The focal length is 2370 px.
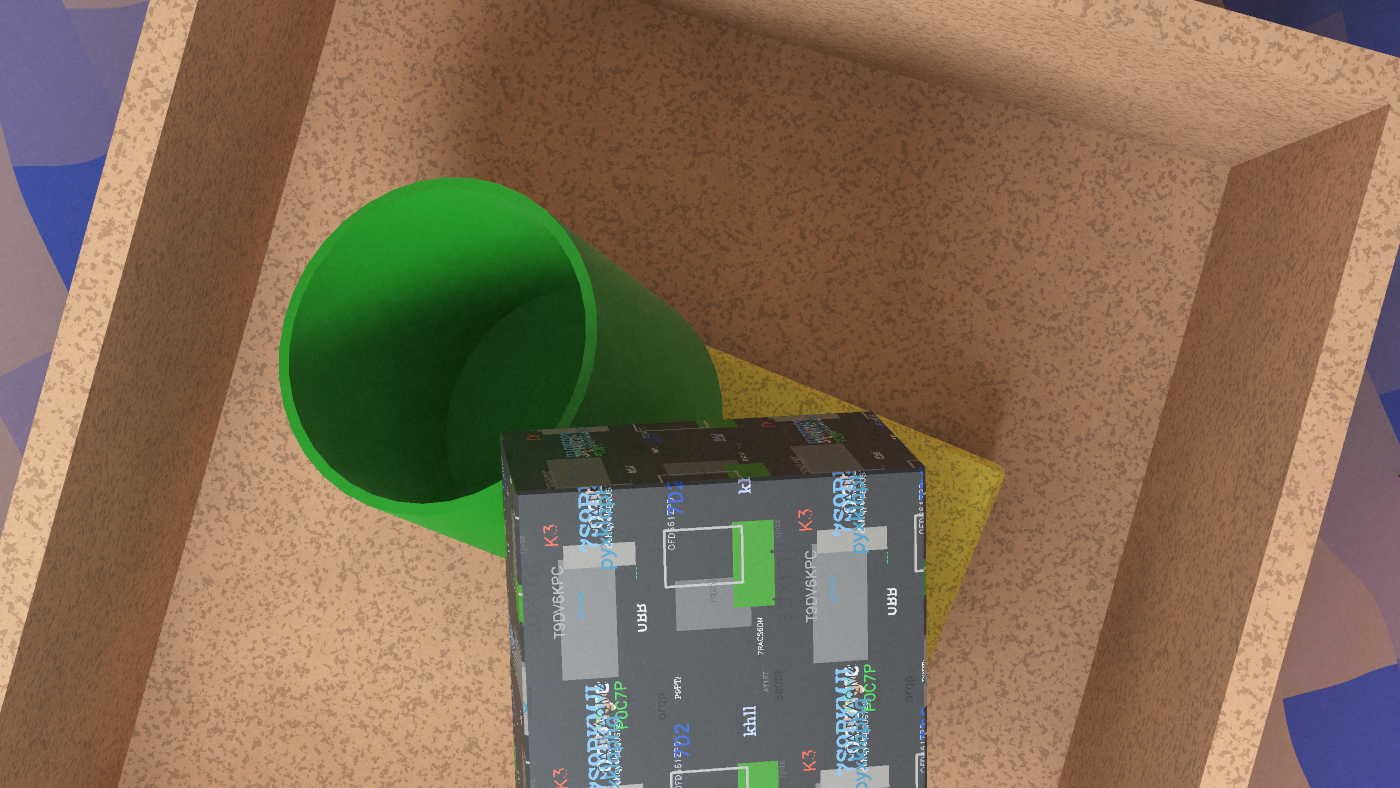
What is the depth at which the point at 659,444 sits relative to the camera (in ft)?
1.857

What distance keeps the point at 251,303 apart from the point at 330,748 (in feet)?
0.455

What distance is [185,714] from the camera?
727mm

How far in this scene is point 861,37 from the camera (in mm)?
677

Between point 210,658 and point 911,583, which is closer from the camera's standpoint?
point 911,583

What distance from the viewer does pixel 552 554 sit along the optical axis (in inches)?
20.85

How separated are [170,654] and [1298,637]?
1.140ft

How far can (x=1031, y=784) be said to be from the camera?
0.728m

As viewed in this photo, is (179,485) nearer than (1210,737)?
No

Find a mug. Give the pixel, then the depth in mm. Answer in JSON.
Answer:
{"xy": [470, 350], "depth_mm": 710}

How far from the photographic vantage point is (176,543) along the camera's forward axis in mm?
713

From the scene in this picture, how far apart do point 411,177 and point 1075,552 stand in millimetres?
234

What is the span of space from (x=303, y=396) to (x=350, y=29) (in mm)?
155

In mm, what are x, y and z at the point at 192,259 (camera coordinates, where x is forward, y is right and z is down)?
(629, -135, -36)

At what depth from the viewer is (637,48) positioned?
0.726 meters

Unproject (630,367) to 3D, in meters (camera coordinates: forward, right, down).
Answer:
(0.613, -0.018, -0.007)

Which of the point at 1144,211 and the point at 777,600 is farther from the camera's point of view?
the point at 1144,211

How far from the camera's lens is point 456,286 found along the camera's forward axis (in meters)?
0.678
